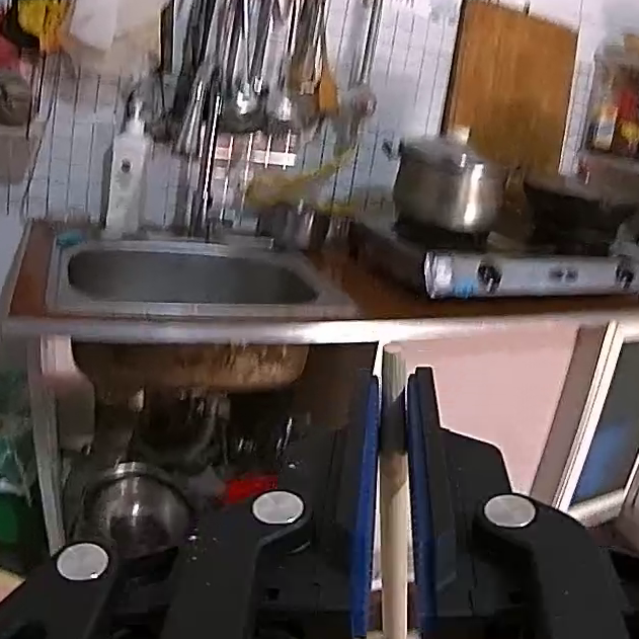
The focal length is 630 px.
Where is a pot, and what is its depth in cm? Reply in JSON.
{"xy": [450, 186], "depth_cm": 127.9}
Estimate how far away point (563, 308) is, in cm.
128.3
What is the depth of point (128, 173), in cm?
127.2
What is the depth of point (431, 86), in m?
1.640
